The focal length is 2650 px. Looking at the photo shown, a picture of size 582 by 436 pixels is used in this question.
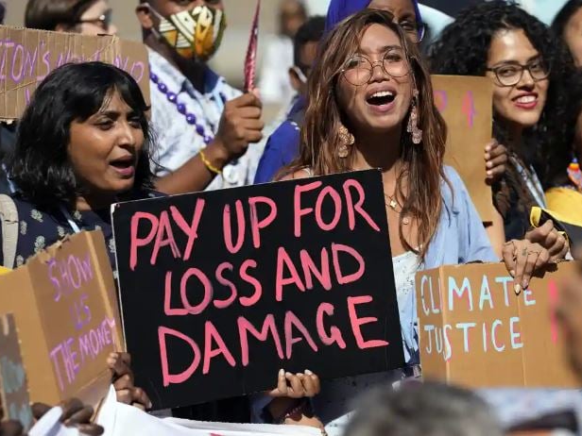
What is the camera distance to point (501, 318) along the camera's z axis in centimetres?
764

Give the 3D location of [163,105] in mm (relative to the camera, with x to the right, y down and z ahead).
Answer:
(-525, -466, 10940)

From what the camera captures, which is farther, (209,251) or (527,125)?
(527,125)

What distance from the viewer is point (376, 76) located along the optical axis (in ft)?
27.6

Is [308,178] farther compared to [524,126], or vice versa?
[524,126]

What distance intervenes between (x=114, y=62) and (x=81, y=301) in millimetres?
2714

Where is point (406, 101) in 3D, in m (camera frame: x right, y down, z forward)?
(0.37, -0.37, 8.47)

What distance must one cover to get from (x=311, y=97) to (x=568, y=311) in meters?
4.50

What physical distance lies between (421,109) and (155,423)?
2.14m

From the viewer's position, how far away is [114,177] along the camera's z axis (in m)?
8.38

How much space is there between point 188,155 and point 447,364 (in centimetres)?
364

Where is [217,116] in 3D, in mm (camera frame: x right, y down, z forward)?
(-314, -436, 11375)

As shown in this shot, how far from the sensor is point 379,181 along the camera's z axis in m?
7.79

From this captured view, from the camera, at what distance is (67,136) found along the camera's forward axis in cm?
839

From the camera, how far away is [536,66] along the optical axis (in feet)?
34.5

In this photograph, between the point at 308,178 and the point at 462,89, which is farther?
the point at 462,89

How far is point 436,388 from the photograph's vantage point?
165 inches

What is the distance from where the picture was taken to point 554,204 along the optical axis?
10468 mm

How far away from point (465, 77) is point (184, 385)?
8.90 feet

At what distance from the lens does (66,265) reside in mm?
6870

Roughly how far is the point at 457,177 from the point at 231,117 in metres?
1.55
